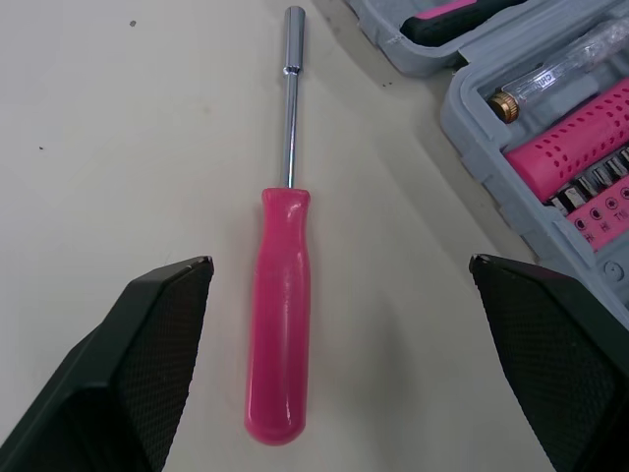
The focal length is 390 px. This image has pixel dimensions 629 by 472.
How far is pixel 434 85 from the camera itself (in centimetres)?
16.2

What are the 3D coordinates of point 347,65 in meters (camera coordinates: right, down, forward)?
(0.015, -0.073, 0.164)

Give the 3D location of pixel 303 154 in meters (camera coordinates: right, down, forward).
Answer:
(-0.004, -0.033, 0.155)

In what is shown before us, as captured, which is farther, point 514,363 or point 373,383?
point 373,383

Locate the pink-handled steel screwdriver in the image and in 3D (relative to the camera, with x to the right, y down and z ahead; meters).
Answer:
[279, 324], at (-0.010, 0.028, 0.124)

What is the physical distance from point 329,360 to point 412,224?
59 millimetres

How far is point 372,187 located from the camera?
0.152 meters

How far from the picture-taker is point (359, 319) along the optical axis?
0.140 m

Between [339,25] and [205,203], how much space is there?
0.099 meters

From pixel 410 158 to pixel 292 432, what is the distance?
0.355 ft

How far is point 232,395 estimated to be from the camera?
13.1 centimetres

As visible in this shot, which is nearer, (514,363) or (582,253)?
(514,363)

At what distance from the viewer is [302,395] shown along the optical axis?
4.80 inches

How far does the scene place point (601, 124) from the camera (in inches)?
5.58

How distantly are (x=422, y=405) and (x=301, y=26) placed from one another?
0.526ft

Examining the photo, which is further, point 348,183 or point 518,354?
point 348,183

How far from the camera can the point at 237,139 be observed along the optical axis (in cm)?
15.7

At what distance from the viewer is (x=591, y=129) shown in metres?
0.141
